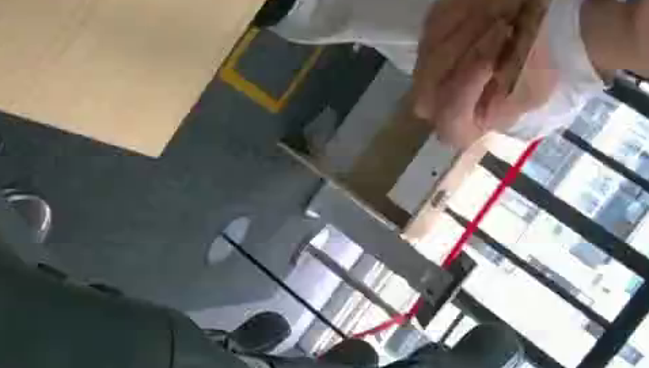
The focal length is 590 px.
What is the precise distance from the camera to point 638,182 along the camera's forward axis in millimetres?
4332

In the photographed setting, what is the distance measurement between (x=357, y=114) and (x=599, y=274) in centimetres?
240.2

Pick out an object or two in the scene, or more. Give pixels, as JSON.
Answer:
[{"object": "card", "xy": [528, 16]}]

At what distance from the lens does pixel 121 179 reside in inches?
80.22

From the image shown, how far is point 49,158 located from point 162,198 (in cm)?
66.5

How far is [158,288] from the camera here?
2.789 metres

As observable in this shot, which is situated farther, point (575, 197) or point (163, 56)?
point (575, 197)

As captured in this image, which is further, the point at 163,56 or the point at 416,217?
the point at 416,217

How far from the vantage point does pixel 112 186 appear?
2.012 meters

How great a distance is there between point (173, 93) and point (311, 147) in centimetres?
253.1

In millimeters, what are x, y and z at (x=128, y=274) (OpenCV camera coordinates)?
(-821, 384, 2477)

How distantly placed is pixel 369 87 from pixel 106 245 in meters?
1.713

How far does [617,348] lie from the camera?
4.154 meters

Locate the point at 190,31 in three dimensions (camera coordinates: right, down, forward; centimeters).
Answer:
(-14.1, -16.1, 63.1)

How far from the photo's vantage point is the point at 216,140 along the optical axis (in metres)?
2.395

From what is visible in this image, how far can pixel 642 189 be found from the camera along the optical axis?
4.315m

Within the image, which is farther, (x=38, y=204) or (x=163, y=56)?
(x=38, y=204)

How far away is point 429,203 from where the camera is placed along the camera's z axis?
101.65 inches
